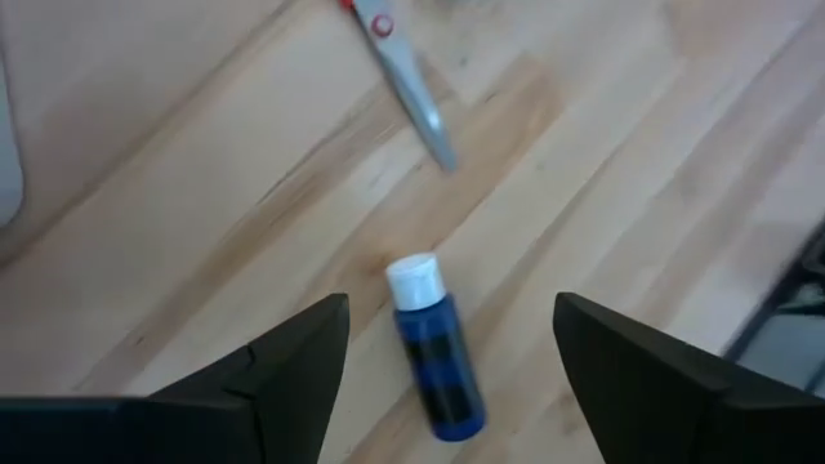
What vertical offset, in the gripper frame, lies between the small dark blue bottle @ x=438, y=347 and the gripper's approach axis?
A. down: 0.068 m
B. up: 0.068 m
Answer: A
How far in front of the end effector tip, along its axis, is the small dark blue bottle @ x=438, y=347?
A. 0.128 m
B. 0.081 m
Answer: B
